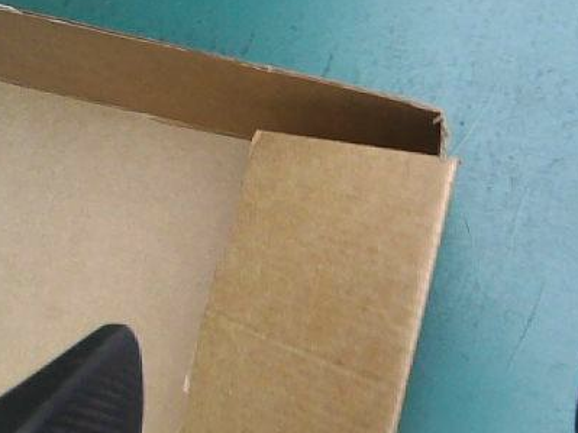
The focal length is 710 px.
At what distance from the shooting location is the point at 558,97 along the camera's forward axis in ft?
1.174

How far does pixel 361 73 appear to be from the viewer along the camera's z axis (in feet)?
1.251

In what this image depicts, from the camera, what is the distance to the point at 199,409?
29.2 centimetres

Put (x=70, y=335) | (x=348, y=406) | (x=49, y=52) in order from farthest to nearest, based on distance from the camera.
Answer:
(x=70, y=335) > (x=49, y=52) > (x=348, y=406)

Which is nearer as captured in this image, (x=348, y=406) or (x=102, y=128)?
(x=348, y=406)

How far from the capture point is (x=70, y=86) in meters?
0.388

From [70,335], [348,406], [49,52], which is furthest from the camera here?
[70,335]

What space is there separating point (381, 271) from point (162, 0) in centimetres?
24.5

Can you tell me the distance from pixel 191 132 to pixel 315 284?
6.39 inches

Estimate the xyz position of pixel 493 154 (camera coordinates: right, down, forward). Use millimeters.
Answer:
(105, -32, 361)

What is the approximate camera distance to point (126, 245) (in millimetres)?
391

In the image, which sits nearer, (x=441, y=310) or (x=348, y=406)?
(x=348, y=406)

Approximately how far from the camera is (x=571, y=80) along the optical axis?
1.173ft

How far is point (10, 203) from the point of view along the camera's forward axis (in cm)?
40.8

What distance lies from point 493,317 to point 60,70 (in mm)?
246

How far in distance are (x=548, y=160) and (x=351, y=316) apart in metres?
0.168

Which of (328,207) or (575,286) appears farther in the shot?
(575,286)

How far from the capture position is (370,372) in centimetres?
23.6

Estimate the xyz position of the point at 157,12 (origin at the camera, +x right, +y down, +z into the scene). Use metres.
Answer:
(-0.074, -0.116, 0.410)

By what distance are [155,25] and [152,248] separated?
0.126 meters

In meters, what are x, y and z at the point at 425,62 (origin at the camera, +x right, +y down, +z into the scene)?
(0.073, -0.082, 0.375)

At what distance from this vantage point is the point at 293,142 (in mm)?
278

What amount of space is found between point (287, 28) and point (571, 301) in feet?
0.682
